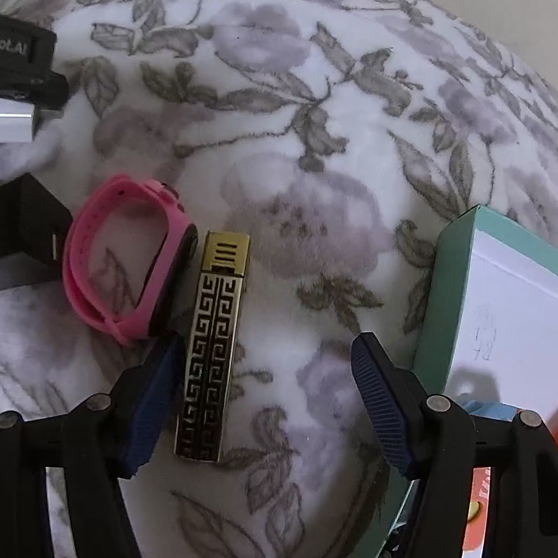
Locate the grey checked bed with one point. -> not in view
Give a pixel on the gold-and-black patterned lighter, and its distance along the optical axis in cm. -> column 213, row 344, 10.7cm
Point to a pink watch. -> column 128, row 257
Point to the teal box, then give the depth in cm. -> column 445, row 300, 11.9cm
